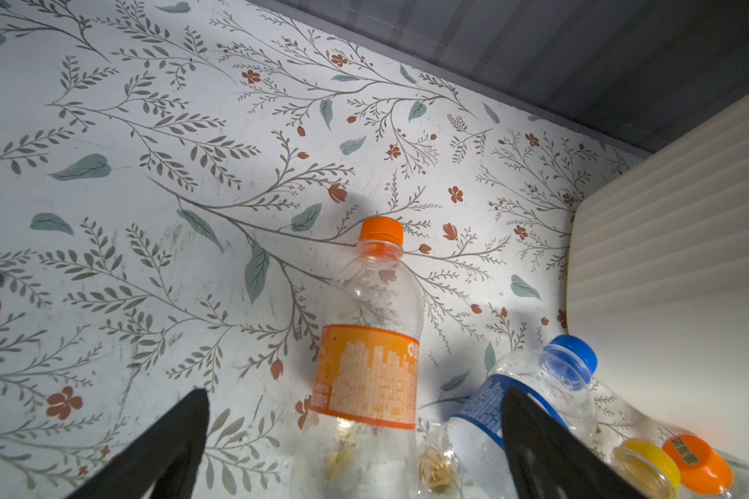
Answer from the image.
the orange-capped bottle at (342, 468) camera depth (inches): 6.9
required jaw opening for the orange-label bottle at (366, 379) (inches): 2.1
measured depth of the orange-label bottle at (366, 379) (inches): 5.9
